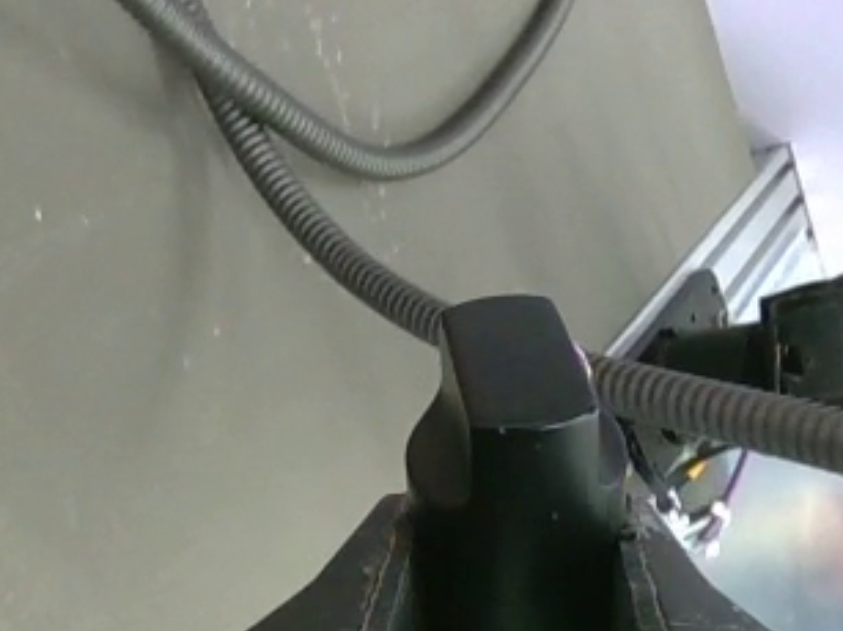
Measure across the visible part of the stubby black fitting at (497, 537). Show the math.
Physical size ≈ 2.3 cm
Edge pixels: (416, 537), (616, 537)
Size in the image = 616 - 416 = 200 px
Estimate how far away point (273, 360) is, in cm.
39.5
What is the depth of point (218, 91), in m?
0.373
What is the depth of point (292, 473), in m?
0.398
